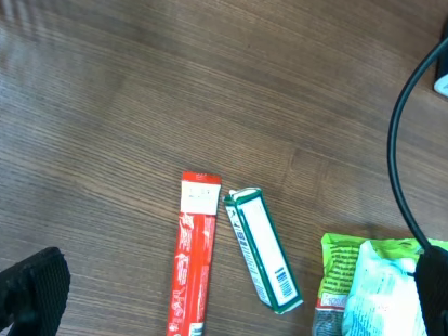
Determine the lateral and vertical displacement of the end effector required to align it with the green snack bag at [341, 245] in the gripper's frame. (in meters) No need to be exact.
The alignment correction needed for the green snack bag at [341, 245] in gripper coordinates is 0.09 m right and 0.14 m down.

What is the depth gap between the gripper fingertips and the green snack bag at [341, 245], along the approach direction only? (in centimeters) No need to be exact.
It's 17 cm.

